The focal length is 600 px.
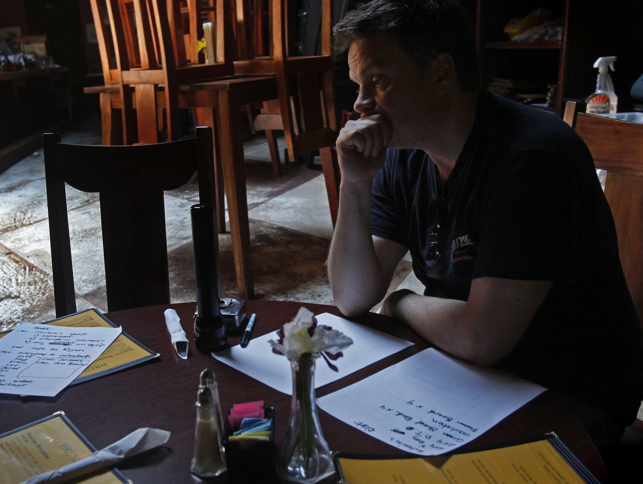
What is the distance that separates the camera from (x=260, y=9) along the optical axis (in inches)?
192

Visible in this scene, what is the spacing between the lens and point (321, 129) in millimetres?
3187

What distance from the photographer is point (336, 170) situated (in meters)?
3.43

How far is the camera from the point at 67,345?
39.6 inches

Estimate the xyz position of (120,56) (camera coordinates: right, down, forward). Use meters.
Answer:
(-1.04, -0.96, 3.07)

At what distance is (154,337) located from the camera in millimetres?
1029

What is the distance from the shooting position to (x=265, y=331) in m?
1.04

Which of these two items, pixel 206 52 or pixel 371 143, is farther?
pixel 206 52

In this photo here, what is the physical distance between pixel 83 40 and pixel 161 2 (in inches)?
377

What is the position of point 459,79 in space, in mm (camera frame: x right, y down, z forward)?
(265, -314, 1173)

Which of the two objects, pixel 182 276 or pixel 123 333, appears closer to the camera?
pixel 123 333

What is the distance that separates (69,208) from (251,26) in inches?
74.5

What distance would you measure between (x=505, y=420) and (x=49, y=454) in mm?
577

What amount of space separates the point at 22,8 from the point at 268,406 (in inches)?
463

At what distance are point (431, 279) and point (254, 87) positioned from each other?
1.87 metres

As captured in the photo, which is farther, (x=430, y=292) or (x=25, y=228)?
(x=25, y=228)

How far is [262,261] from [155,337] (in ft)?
7.29

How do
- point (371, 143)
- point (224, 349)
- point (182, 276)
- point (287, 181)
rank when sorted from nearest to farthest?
1. point (224, 349)
2. point (371, 143)
3. point (182, 276)
4. point (287, 181)

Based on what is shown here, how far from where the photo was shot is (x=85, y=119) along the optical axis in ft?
31.0

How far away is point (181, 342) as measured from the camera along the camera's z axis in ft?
3.17

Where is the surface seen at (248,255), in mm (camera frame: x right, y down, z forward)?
(-337, 64, 2746)

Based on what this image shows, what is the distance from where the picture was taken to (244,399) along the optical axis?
829 mm

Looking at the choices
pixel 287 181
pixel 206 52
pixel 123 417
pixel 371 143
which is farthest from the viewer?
pixel 287 181
